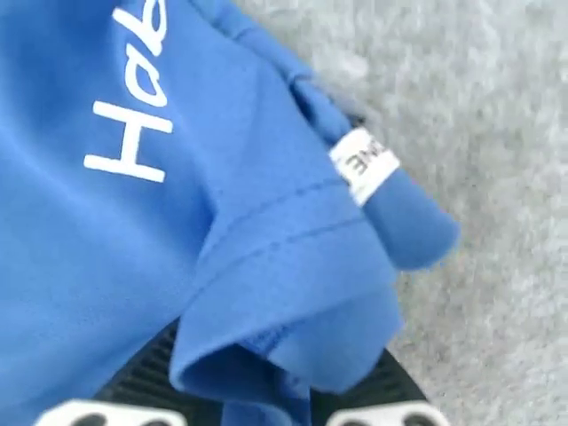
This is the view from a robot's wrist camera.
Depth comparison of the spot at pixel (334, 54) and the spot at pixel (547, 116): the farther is the spot at pixel (547, 116).
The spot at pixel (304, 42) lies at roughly twelve centimetres from the camera.
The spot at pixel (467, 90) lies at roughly fourteen centimetres from the camera.
